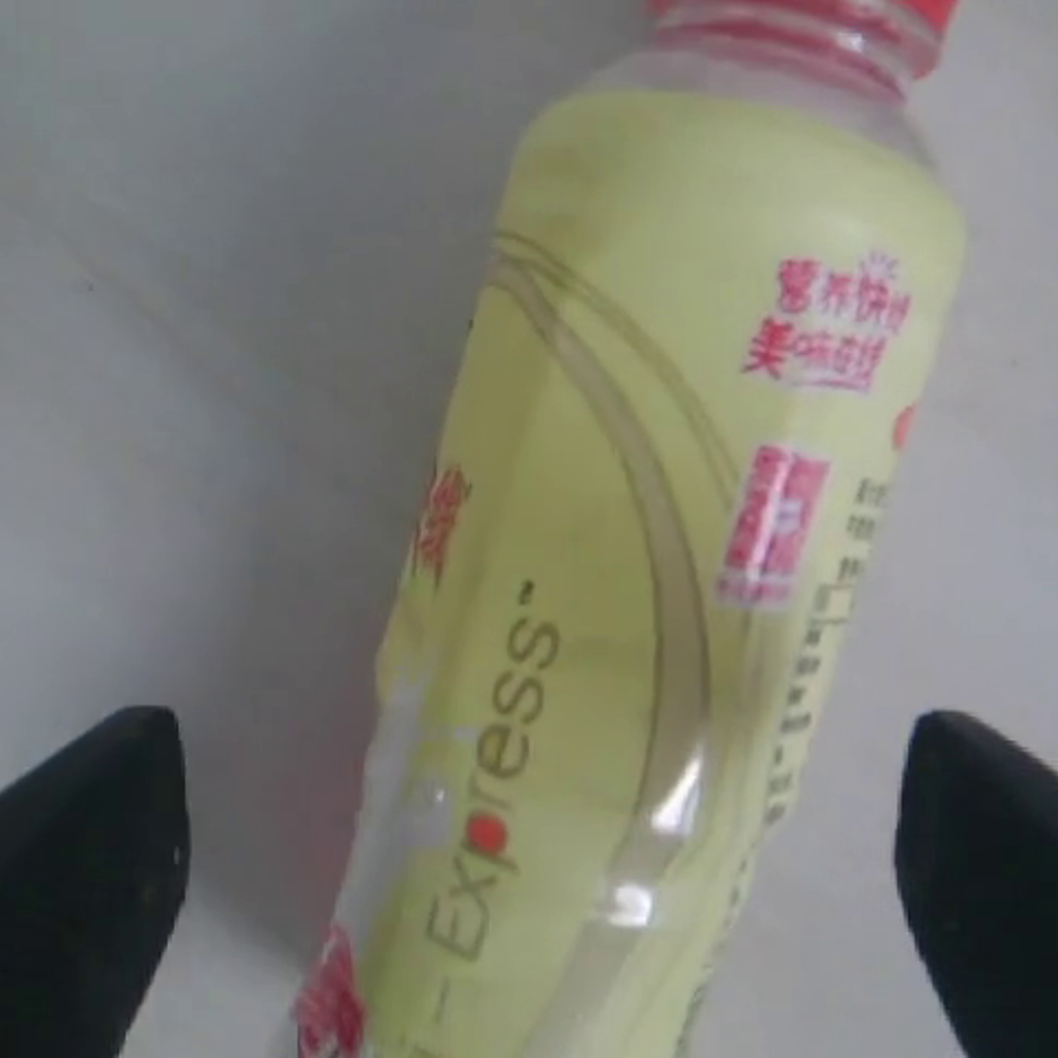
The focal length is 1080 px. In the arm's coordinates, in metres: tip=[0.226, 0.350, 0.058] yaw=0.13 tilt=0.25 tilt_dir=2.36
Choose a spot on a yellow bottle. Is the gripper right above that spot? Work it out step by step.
Yellow bottle: pixel (657, 574)
Going straight down, the gripper lands at: (569, 738)
Error right in the picture: about 0.011 m
Error up in the picture: about 0.021 m
Picture right, in the arm's axes = (cos(yaw), sin(yaw)) = (cos(0.13), sin(0.13)) = (0.992, 0.130)
Picture up, in the arm's axes = (-sin(yaw), cos(yaw)) = (-0.130, 0.992)
Move = error right * picture right + error up * picture up = 0.011 * (0.992, 0.130) + 0.021 * (-0.130, 0.992) = (0.008, 0.022) m
Target = tip + move = (0.226, 0.350) + (0.008, 0.022) = (0.234, 0.372) m
Distance to move = sqrt(0.008^2 + 0.022^2) = 0.023 m
Lined up (within 0.02 m)? 0.023 >= 0.02, so no
